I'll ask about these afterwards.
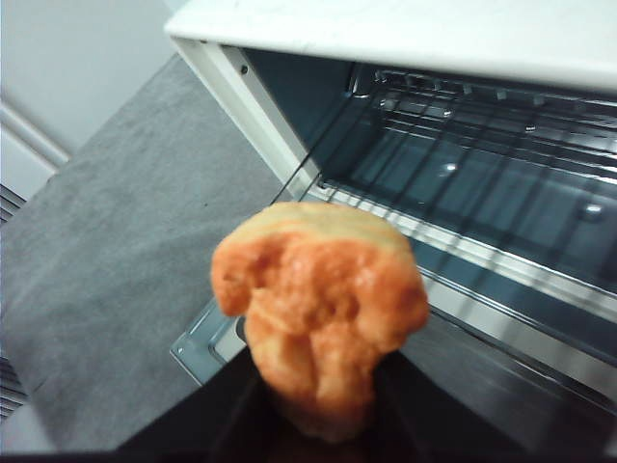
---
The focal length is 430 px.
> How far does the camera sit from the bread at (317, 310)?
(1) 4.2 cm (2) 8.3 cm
2
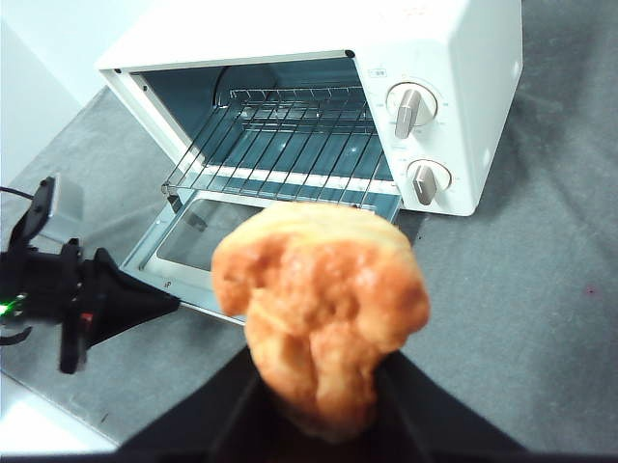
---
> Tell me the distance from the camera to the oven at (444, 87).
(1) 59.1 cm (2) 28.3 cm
2
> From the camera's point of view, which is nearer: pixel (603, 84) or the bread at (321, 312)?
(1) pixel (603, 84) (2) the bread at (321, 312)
2
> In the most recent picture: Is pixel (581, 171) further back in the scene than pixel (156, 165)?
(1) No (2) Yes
1
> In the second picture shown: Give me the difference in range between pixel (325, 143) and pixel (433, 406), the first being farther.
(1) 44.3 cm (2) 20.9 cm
1
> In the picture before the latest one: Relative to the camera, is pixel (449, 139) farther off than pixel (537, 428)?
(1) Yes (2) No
1
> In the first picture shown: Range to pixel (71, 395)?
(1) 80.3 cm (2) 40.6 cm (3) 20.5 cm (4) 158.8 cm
2
